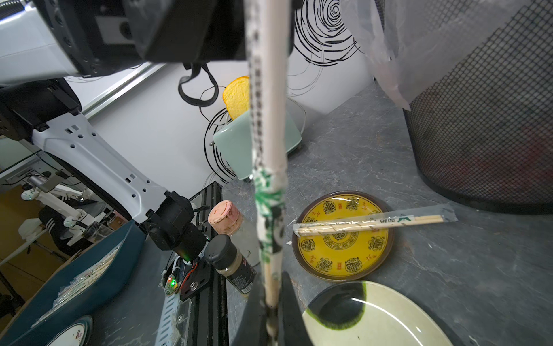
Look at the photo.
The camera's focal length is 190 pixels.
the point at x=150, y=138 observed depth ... 626 mm
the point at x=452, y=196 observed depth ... 254 mm
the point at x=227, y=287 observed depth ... 342 mm
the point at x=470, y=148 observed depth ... 198 mm
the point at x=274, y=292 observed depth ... 69 mm
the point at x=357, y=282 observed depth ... 227 mm
